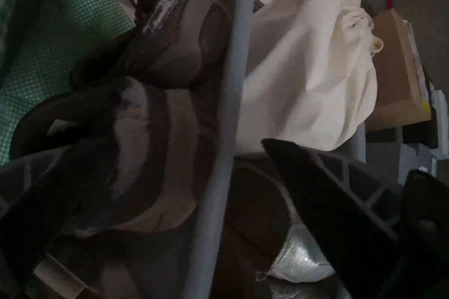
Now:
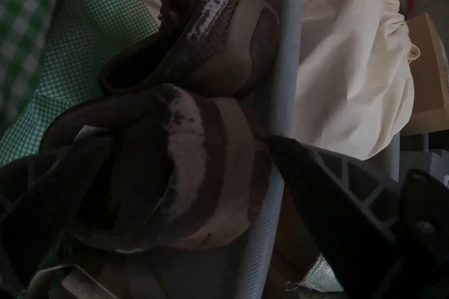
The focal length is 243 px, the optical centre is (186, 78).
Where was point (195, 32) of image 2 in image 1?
[149, 26]
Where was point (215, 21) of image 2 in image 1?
[168, 16]
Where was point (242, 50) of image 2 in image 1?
[193, 42]
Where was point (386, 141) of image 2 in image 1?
[350, 131]
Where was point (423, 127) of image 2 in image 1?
[394, 120]
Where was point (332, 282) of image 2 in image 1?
[300, 271]
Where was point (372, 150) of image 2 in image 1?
[337, 140]
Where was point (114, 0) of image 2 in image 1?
[91, 4]
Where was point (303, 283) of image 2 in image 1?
[272, 272]
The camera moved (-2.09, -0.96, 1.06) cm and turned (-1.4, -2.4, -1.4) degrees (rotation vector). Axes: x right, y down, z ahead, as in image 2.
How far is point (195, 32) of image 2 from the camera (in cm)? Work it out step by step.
Match in image 1: (149, 26)
Lens distortion: small
With the camera's turn undone = (149, 26) rotated by (1.4, 2.4, 1.4) degrees = (161, 19)
Disparity in x = 161 - 195 = -34 px
Pixels from centre = 161 - 186 = -25 px
Depth = (focal length · move right - pixels from centre · move ahead) / disparity = (243 · (-2.09) - (-25) · 1.06) / (-34) = (-507.87 - (-26.5)) / (-34) = -481.37 / (-34) = 14.2 cm
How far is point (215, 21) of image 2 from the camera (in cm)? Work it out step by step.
Match in image 1: (168, 16)
Lens distortion: small
With the camera's turn undone = (168, 16) rotated by (1.4, 2.4, 1.4) degrees = (180, 9)
Disparity in x = 180 - 215 = -35 px
Pixels from centre = 180 - 186 = -6 px
Depth = (focal length · move right - pixels from centre · move ahead) / disparity = (243 · (-2.09) - (-6) · 1.06) / (-35) = (-507.87 - (-6.36)) / (-35) = -501.51 / (-35) = 14.3 cm
